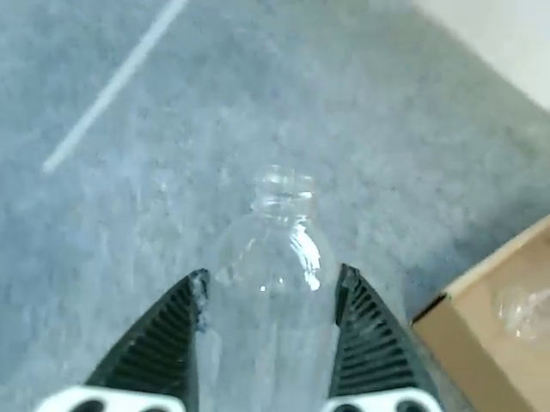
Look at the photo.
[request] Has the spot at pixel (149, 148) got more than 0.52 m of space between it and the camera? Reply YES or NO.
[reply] NO
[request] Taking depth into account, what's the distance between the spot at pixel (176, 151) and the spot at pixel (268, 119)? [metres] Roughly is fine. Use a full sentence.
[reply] The actual distance between the spot at pixel (176, 151) and the spot at pixel (268, 119) is close to 0.08 m.
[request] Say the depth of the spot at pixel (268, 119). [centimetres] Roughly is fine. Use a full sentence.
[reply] Along the camera's viewing axis, the spot at pixel (268, 119) is 31 cm out.
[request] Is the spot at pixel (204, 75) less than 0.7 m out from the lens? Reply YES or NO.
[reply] YES
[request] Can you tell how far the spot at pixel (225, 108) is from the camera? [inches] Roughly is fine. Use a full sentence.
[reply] From the lens, the spot at pixel (225, 108) is about 12 in away.
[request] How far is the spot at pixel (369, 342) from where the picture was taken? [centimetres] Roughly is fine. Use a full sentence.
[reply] In this image, the depth of the spot at pixel (369, 342) is roughly 9 cm.
